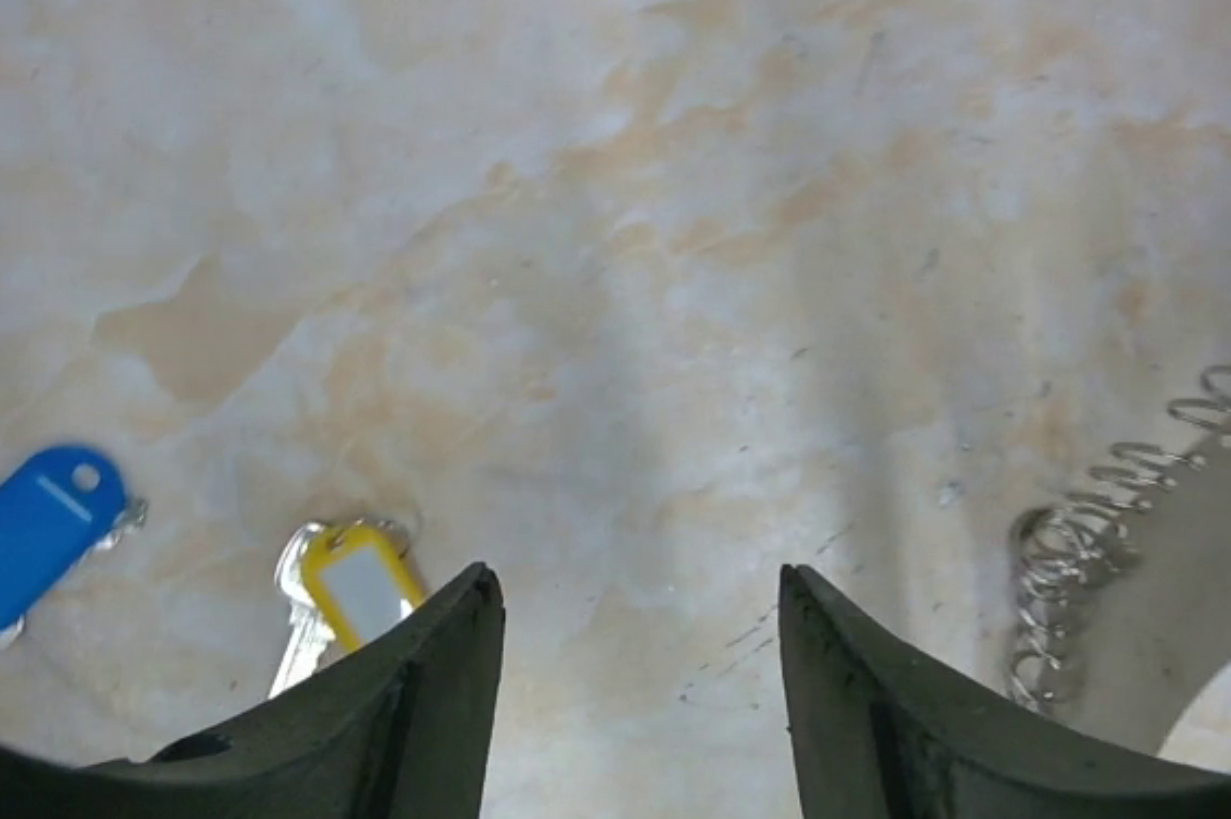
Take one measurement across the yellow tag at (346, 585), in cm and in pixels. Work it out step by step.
Actual size ~ 2.2 cm
Opposite edges: (315, 605), (397, 555)
Apparent size = sqrt((397 - 315)**2 + (605 - 555)**2) = 96 px
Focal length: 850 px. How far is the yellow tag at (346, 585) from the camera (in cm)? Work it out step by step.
Depth = focal length * actual size / apparent size = 850 * 2.2 / 96 = 19.5 cm
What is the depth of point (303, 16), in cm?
19.4
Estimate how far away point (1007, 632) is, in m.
0.255
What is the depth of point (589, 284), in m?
0.215
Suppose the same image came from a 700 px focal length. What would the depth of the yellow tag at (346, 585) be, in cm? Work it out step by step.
Depth = focal length * actual size / apparent size = 700 * 2.2 / 96 = 16.0 cm
